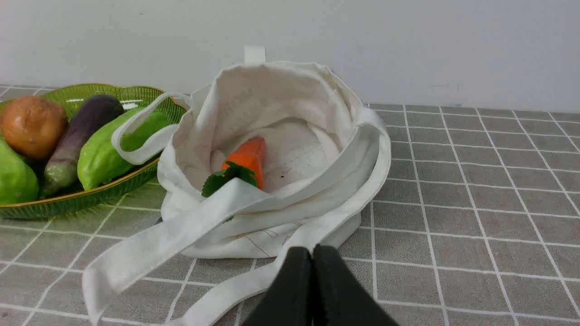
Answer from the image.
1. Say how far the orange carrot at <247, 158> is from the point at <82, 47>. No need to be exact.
around 0.36 meters
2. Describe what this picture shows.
An open white cloth bag with an orange and green item inside sits on a gray tiled surface, next to a green dish of produce, with a dark gripper at the bottom edge.
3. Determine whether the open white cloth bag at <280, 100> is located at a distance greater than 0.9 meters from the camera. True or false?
false
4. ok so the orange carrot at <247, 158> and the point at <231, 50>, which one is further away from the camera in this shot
the point at <231, 50>
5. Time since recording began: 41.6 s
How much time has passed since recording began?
41.6 s
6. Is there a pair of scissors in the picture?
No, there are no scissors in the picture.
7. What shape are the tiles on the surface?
Four-sided, in a grid
